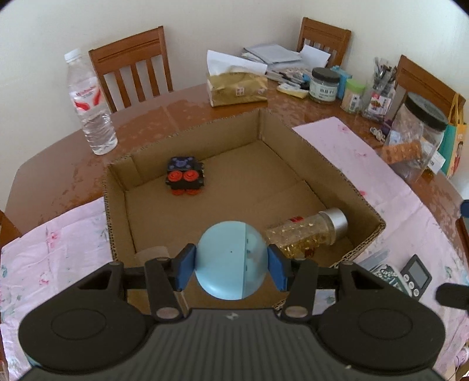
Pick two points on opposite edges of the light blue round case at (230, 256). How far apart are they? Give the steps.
Actual size ~ 5.4 cm
Endpoints: (230, 300), (231, 220)
Apparent size = sqrt((231 - 230)**2 + (300 - 220)**2) = 80 px
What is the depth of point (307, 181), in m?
0.286
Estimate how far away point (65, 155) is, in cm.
39.5
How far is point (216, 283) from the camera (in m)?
0.129
